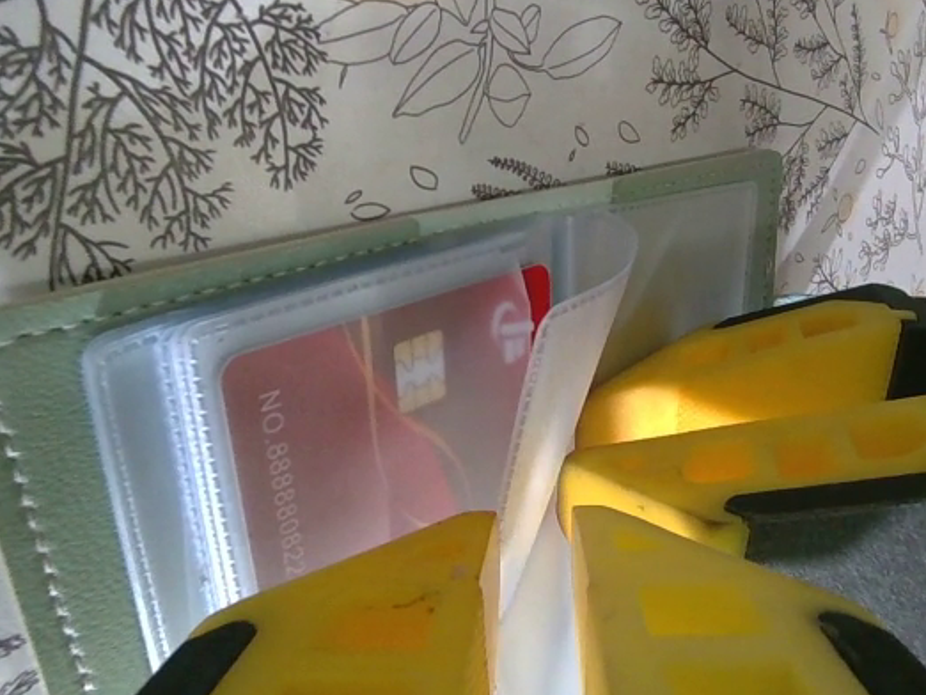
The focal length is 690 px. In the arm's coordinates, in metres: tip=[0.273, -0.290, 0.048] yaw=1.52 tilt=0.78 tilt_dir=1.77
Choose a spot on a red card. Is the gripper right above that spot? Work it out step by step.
Red card: pixel (350, 435)
Where the gripper would land: (450, 488)
Offset right in the picture ≈ -0.016 m
Offset up in the picture ≈ 0.015 m
Picture right, in the arm's axes = (cos(yaw), sin(yaw)) = (cos(1.52), sin(1.52)) = (0.051, 0.999)
Picture up, in the arm's axes = (-sin(yaw), cos(yaw)) = (-0.999, 0.051)
Move = offset right · picture right + offset up · picture up = -0.016 · (0.051, 0.999) + 0.015 · (-0.999, 0.051) = (-0.016, -0.015) m
Target = tip + move = (0.273, -0.290) + (-0.016, -0.015) = (0.257, -0.305) m
Length of the move = √((-0.016)² + (-0.015)²) = 0.022 m
Lined up (within 0.02 m)? 0.022 ≥ 0.02, so no
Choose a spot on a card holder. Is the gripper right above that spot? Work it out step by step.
Card holder: pixel (38, 398)
Where the gripper would land: (450, 488)
Offset right in the picture ≈ -0.047 m
Offset up in the picture ≈ 0.027 m
Picture right, in the arm's axes = (cos(yaw), sin(yaw)) = (cos(1.52), sin(1.52)) = (0.051, 0.999)
Picture up, in the arm's axes = (-sin(yaw), cos(yaw)) = (-0.999, 0.051)
Move = offset right · picture right + offset up · picture up = -0.047 · (0.051, 0.999) + 0.027 · (-0.999, 0.051) = (-0.029, -0.046) m
Target = tip + move = (0.273, -0.290) + (-0.029, -0.046) = (0.244, -0.336) m
Length of the move = √((-0.029)² + (-0.046)²) = 0.054 m
Lined up (within 0.02 m)? 0.054 ≥ 0.02, so no
